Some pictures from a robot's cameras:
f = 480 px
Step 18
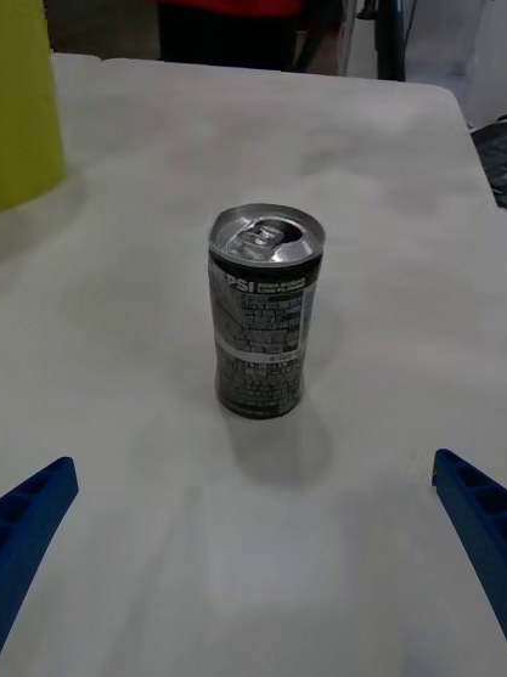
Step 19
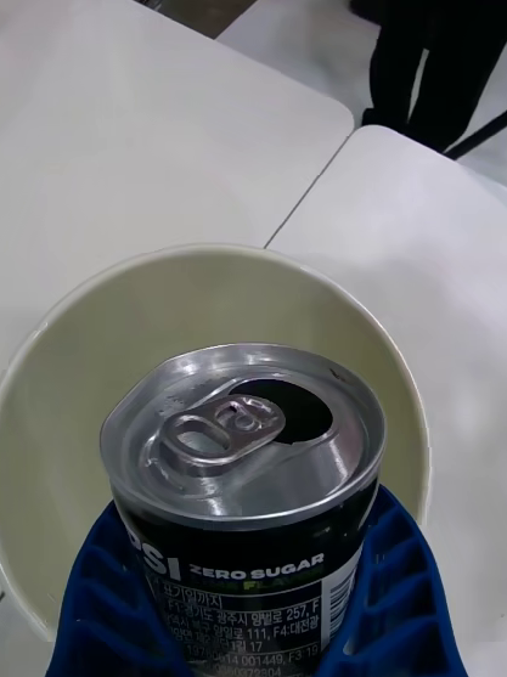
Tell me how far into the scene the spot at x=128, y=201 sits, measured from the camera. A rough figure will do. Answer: Roughly 55 centimeters
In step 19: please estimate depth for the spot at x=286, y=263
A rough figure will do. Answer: Roughly 25 centimeters
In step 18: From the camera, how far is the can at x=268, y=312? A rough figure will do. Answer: Roughly 21 centimeters
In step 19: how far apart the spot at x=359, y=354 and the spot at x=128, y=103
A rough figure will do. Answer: Roughly 53 centimeters
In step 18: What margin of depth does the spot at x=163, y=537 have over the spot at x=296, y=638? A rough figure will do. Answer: Roughly 3 centimeters
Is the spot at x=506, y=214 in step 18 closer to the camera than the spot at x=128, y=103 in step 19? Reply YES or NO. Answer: NO
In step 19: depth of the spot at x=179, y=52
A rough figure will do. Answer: Roughly 66 centimeters
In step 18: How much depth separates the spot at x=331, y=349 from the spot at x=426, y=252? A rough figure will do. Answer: Roughly 9 centimeters
